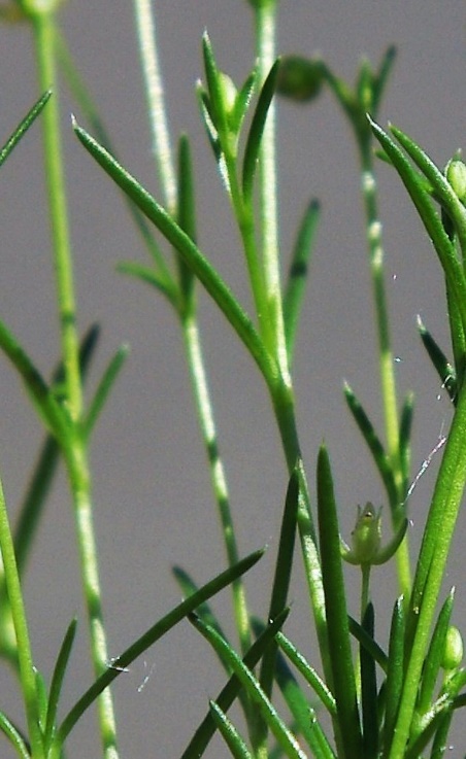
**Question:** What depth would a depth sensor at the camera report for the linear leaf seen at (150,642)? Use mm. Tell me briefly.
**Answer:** 65 millimetres from the camera.

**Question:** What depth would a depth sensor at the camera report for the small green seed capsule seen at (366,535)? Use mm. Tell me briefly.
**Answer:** 67 millimetres from the camera.

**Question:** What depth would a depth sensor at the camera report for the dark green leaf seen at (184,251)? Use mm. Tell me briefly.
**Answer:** 66 millimetres from the camera.

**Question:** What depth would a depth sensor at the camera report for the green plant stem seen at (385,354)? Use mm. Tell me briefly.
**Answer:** 85 millimetres from the camera.

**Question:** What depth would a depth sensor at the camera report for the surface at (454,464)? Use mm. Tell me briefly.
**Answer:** 60 millimetres from the camera.

